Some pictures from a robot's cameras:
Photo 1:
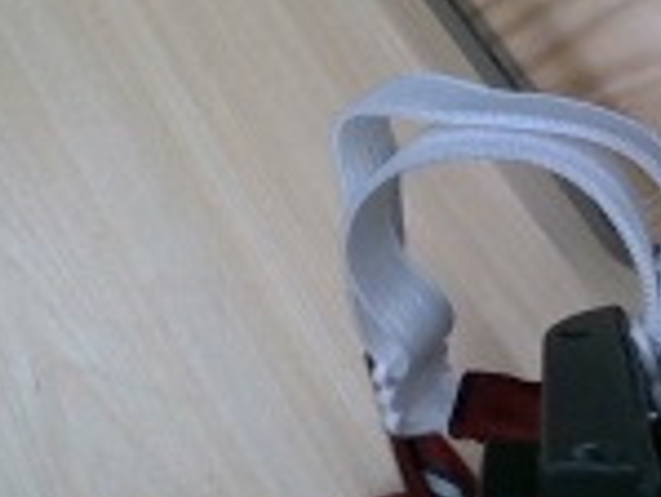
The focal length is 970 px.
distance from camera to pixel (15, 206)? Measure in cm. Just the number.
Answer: 33.1
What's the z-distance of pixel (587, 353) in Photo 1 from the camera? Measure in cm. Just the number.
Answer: 9.7
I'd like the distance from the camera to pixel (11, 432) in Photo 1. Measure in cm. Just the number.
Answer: 31.2
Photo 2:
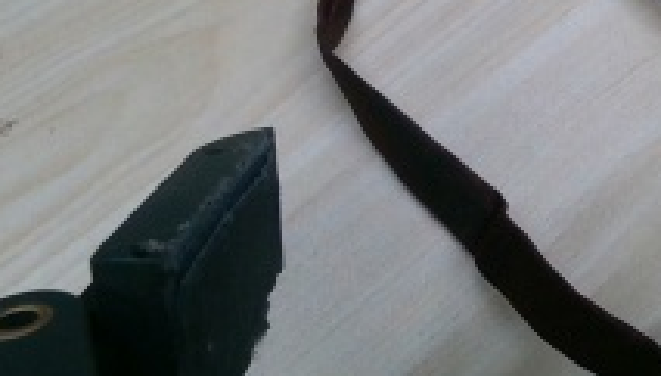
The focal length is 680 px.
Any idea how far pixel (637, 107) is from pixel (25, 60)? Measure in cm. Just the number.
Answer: 16.8
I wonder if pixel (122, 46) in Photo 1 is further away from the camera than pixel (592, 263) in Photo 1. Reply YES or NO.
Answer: YES.
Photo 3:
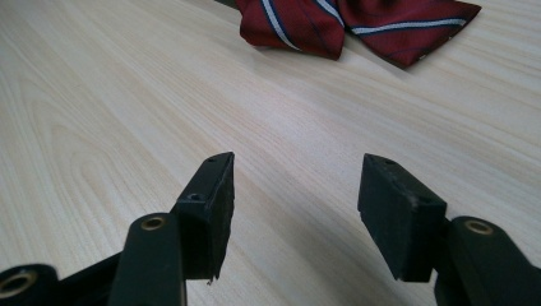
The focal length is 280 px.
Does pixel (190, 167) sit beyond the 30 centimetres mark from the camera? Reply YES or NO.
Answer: NO.
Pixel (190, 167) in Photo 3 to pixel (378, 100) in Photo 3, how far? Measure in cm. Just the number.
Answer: 11.3
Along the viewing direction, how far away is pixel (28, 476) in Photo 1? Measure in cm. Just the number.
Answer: 30.7
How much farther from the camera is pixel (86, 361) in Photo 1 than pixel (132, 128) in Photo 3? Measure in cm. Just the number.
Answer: 12.7
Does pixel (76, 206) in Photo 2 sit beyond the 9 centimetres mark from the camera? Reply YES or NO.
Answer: YES.
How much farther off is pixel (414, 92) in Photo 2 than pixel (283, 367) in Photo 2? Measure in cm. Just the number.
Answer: 2.4
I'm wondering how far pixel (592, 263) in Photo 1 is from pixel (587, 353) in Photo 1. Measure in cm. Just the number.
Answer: 19.6
